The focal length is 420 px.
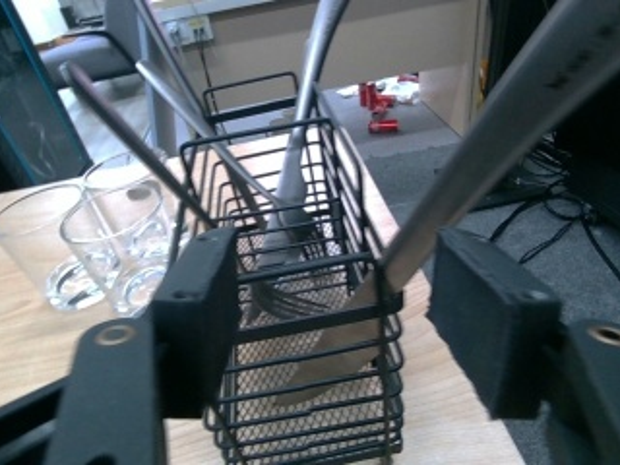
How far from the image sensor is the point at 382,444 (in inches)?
8.27

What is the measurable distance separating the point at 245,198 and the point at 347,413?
151 millimetres

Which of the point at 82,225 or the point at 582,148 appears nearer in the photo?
the point at 82,225

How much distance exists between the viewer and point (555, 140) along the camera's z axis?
4.476ft

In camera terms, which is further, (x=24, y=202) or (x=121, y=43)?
(x=121, y=43)

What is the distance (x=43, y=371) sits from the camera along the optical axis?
0.977ft

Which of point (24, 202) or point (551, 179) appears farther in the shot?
point (551, 179)

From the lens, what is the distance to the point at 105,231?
1.080 ft

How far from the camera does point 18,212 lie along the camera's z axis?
335 millimetres

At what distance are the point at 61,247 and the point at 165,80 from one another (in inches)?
5.92

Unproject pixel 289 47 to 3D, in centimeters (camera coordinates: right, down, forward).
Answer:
(-7.7, -69.3, 157.0)

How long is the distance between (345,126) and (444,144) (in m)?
0.538

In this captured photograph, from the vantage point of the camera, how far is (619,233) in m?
1.242

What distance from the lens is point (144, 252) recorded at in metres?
0.293

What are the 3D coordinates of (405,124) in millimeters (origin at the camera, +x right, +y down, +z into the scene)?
(471, -530, 2084)

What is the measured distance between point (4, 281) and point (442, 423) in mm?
403

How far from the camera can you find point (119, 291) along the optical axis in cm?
30.4

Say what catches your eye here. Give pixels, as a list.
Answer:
- long metal utensil handle [514, 126]
